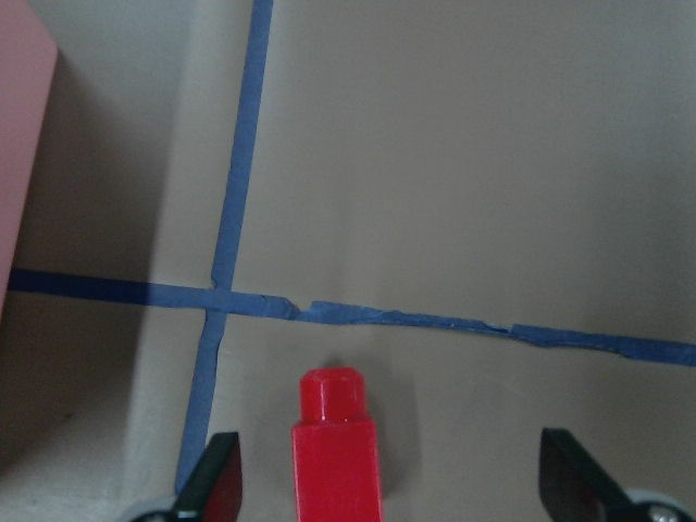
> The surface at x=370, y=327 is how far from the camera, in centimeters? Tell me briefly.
Approximately 22.5 centimetres.
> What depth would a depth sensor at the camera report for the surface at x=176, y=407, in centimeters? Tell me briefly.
About 21.9 centimetres from the camera.
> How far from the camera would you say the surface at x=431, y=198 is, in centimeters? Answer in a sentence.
That's 23.5 centimetres.
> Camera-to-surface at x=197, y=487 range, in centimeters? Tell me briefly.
Depth: 11.6 centimetres.
